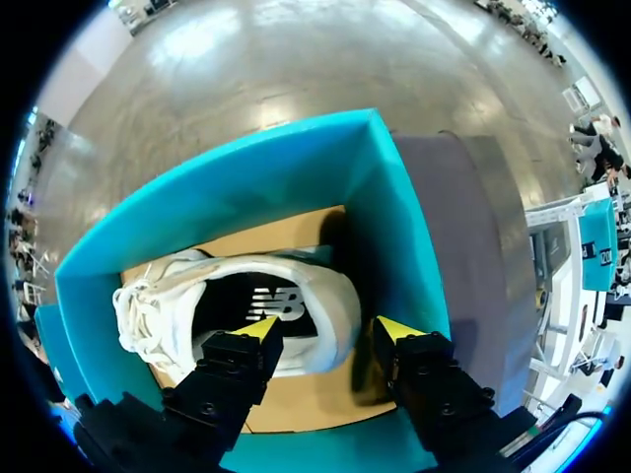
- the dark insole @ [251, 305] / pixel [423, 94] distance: 66 inches
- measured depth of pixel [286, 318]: 6 inches
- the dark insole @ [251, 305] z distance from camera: 6 inches
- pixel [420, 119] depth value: 43 inches
